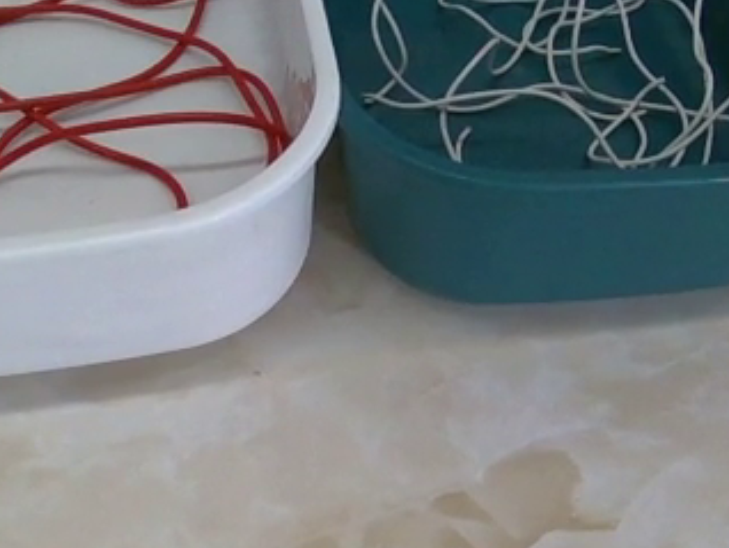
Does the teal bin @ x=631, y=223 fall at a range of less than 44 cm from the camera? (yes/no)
yes
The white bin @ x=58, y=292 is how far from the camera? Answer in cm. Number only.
20.1
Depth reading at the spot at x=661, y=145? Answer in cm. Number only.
31.2
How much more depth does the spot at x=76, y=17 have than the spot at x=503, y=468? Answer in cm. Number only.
10.6
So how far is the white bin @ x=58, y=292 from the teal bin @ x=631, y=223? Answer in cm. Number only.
13.8
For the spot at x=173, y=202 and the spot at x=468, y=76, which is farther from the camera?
spot at x=468, y=76
